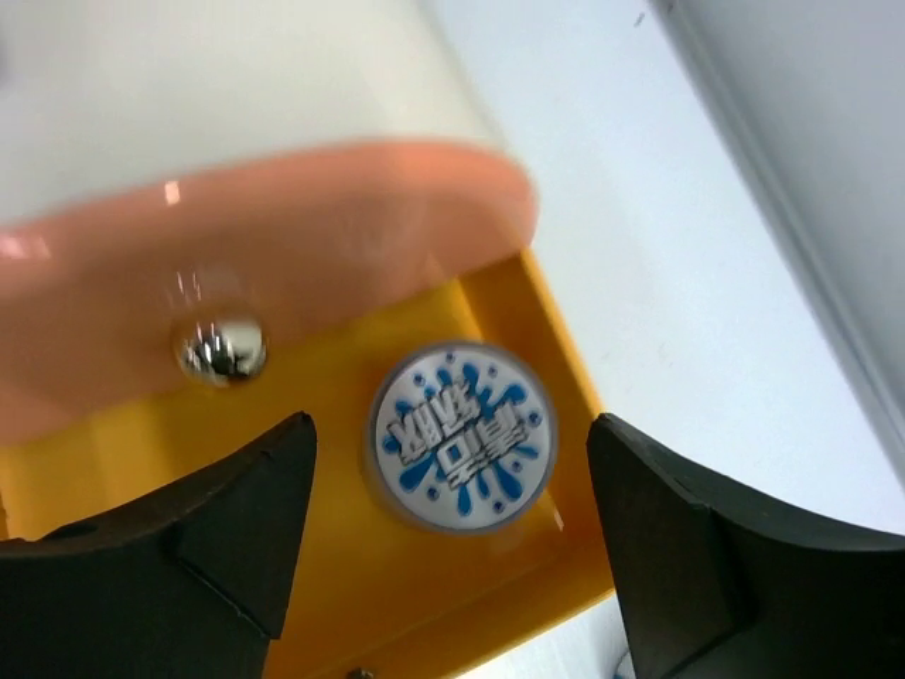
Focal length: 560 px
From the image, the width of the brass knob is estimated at 1.9 cm.
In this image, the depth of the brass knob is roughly 12.8 cm.
